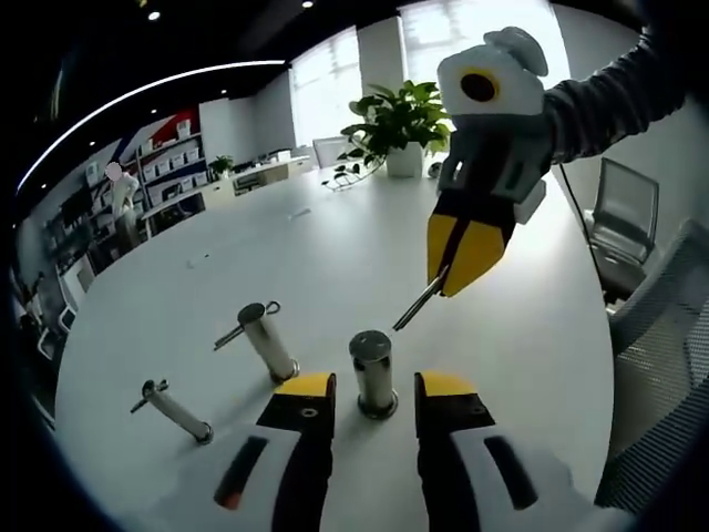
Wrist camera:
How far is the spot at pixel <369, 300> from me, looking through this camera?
232 millimeters.
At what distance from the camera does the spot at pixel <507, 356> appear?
155 millimeters.
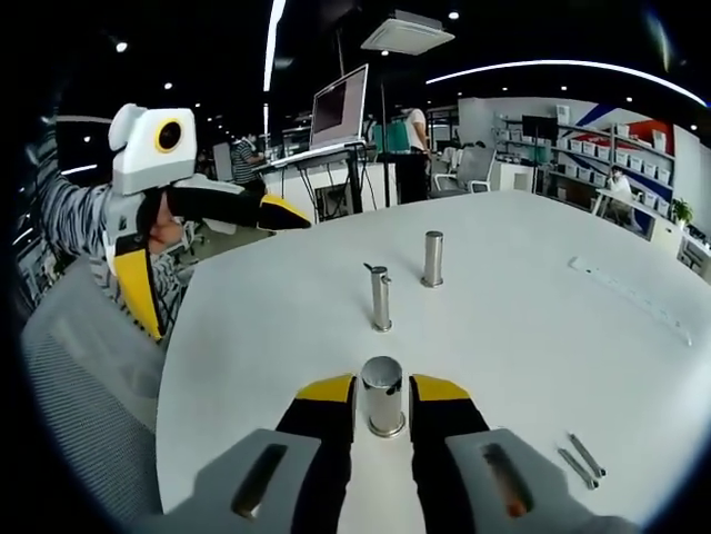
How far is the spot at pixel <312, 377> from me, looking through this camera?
174 millimeters.
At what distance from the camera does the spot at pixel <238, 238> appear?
2931 millimeters.
